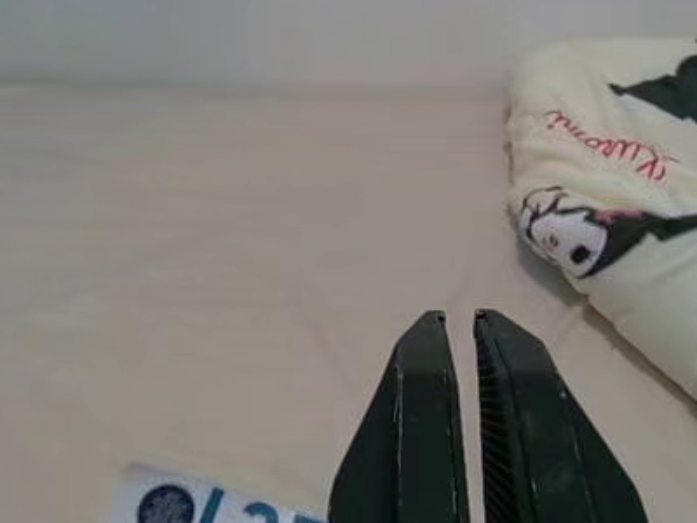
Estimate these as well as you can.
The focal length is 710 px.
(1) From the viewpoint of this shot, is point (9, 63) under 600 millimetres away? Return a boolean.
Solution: False
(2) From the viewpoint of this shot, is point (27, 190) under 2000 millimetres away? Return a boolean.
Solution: True
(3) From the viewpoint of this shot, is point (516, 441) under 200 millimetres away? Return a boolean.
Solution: True
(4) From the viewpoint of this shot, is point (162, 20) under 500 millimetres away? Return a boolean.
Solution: False
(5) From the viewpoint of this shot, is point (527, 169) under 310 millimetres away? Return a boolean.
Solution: False
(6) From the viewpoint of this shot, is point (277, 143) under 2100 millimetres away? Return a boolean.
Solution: True
